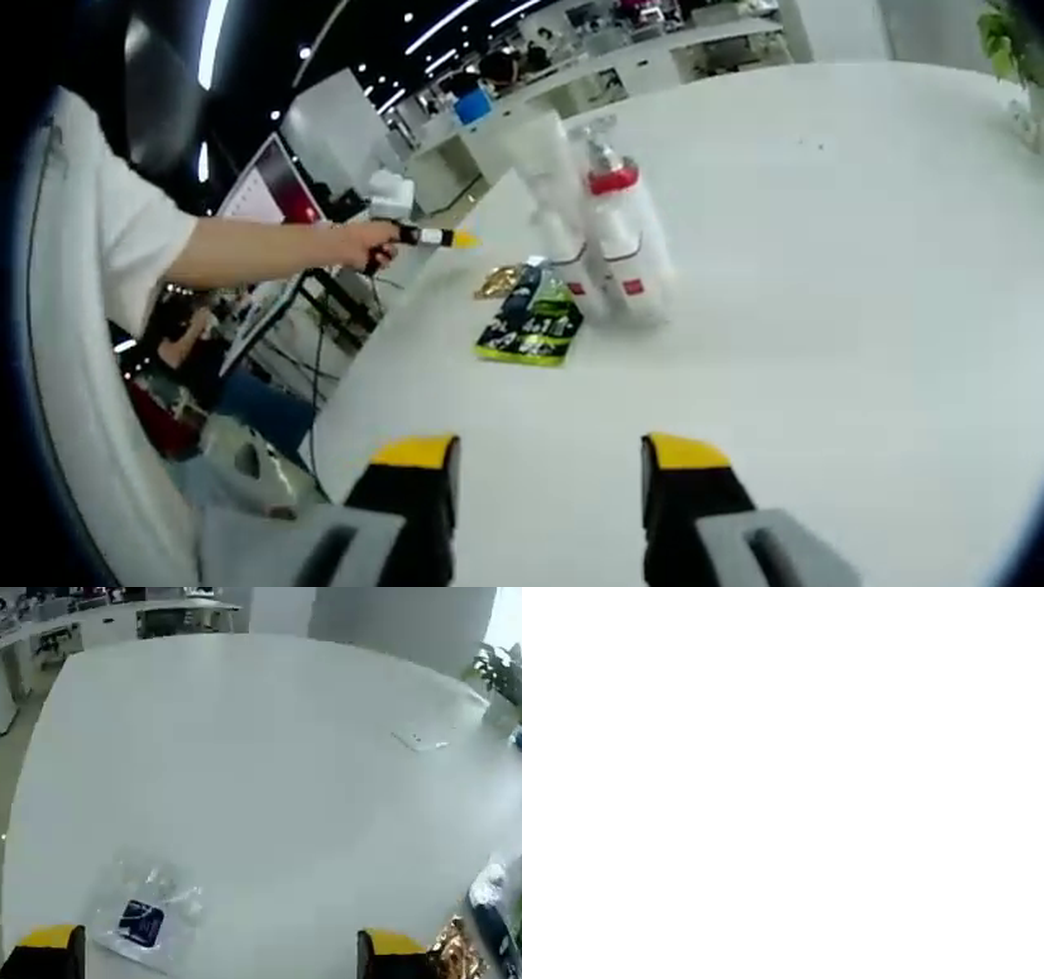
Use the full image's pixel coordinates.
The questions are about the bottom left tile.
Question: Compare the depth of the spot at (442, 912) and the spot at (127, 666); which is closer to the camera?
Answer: spot at (442, 912)

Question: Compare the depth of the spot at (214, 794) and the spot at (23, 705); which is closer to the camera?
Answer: spot at (214, 794)

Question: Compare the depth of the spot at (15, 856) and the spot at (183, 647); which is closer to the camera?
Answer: spot at (15, 856)

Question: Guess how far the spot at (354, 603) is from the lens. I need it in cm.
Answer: 231.2

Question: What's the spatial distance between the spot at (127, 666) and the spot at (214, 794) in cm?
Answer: 35.7

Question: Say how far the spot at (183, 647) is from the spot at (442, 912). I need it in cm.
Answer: 61.0

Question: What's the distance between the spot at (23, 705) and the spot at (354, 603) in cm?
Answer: 357.5

